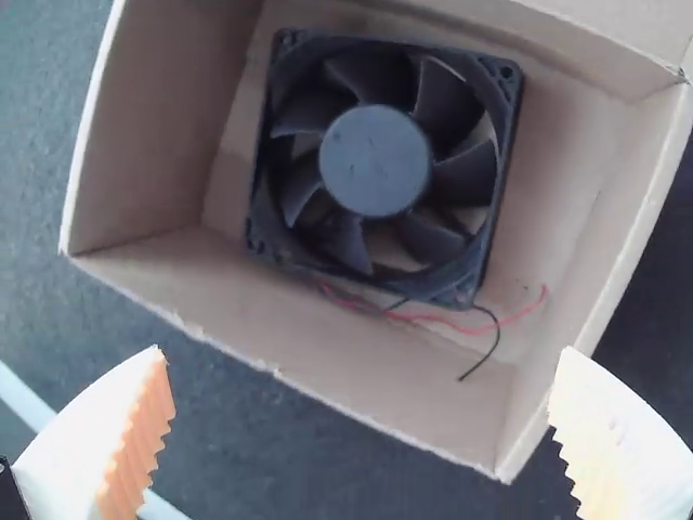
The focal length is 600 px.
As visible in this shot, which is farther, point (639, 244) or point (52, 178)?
point (52, 178)

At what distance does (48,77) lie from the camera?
291mm

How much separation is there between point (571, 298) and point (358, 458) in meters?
0.14

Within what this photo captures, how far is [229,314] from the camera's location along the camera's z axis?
0.20m

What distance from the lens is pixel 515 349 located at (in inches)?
9.31

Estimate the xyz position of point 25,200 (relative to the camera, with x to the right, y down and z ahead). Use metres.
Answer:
(-0.204, -0.045, 0.314)

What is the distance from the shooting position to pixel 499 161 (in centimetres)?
19.8

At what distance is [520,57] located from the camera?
0.21 m

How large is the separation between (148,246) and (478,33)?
15.5 centimetres

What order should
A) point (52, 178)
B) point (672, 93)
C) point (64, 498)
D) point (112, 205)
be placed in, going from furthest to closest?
point (52, 178) > point (112, 205) > point (672, 93) > point (64, 498)

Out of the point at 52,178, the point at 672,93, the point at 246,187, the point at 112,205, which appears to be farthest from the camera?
the point at 52,178

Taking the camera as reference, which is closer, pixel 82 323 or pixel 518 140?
pixel 518 140

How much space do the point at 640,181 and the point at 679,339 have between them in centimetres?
10.8

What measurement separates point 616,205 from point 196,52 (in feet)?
0.54

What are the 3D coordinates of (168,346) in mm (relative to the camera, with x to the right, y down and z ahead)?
(-97, 38, 296)

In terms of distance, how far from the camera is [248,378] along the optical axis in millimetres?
284

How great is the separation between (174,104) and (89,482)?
0.541 feet

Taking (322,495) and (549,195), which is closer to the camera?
(549,195)

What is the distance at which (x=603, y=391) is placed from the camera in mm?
114

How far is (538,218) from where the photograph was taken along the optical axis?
0.736ft

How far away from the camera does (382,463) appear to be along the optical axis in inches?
10.66

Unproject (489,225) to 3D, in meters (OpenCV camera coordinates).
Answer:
(0.047, -0.016, 0.204)

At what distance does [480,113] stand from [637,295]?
0.10m
